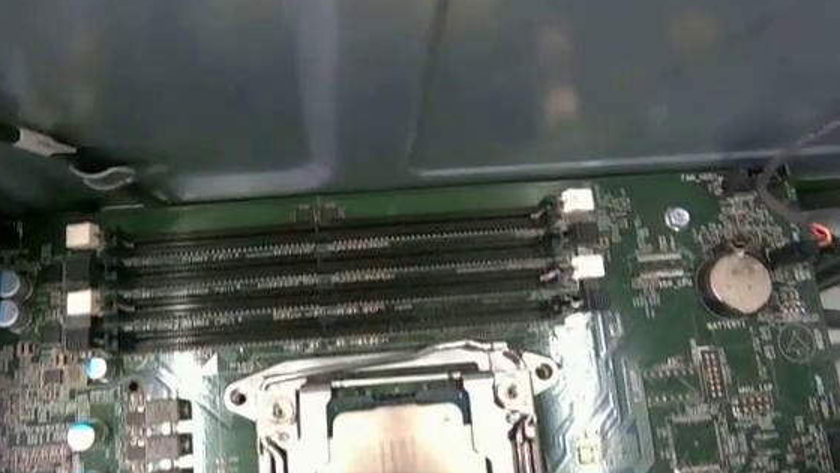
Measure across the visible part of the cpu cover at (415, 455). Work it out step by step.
Real size: about 8.4 cm
Endpoints: (258, 450), (541, 459)
Apparent size = sqrt((541 - 258)^2 + (459 - 450)^2) = 283 px
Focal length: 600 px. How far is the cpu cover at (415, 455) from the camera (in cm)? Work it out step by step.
Depth = focal length * real size / apparent size = 600 * 8.4 / 283 = 17.8 cm
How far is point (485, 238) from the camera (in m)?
0.19
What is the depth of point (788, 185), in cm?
20.1
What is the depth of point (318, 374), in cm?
18.0
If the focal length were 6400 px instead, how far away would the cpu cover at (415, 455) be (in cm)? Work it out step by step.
Depth = focal length * real size / apparent size = 6400 * 8.4 / 283 = 190.0 cm
